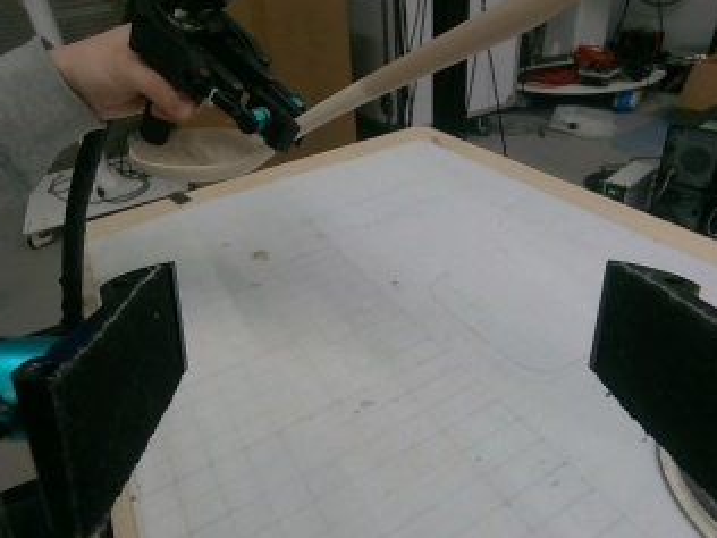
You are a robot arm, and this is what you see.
> Depth of the surface at <627, 282> from the viewer? In cm, please. A rough figure will do.
8cm
> The surface at <280, 296> vs the surface at <534, 148>: is the first one nearer the camera?
Yes
> Give the depth of the surface at <375, 480> relative to the camera. In cm, please. A rough figure will do.
30cm
> Order the surface at <135, 180> and the surface at <491, 298> by distance to the camera: which is closest?
The surface at <491, 298>
> the depth at the surface at <536, 391>? In cm, please. A rough figure will do.
35cm
